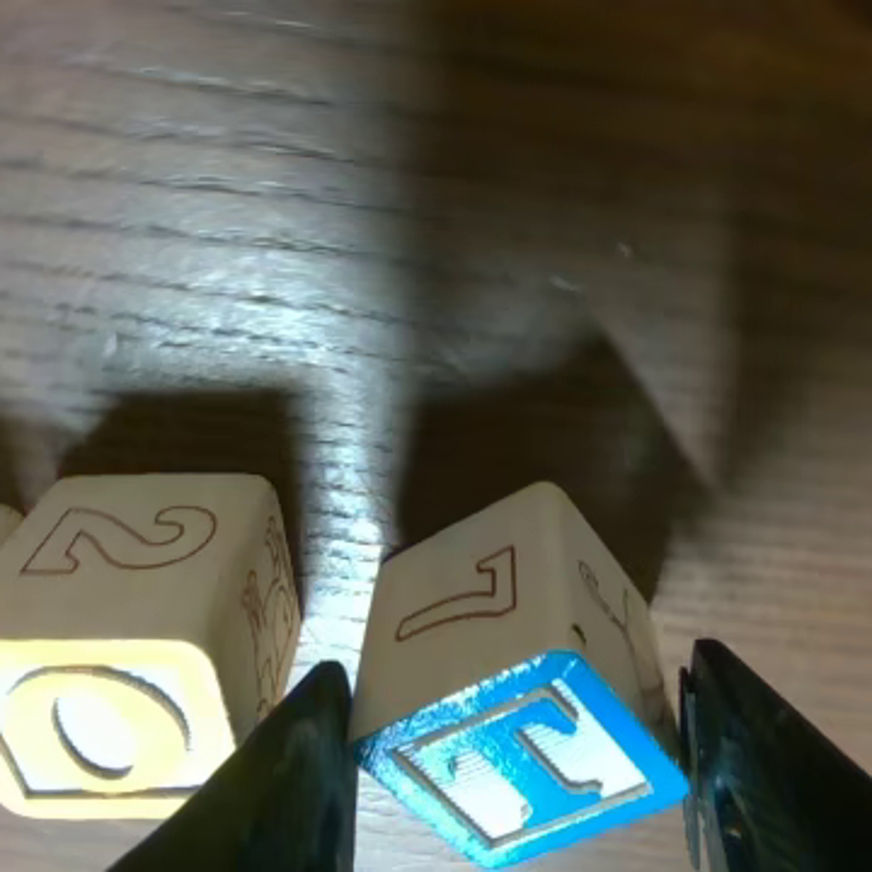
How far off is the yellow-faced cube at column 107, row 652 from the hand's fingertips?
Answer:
I'd put it at 0.045 m.
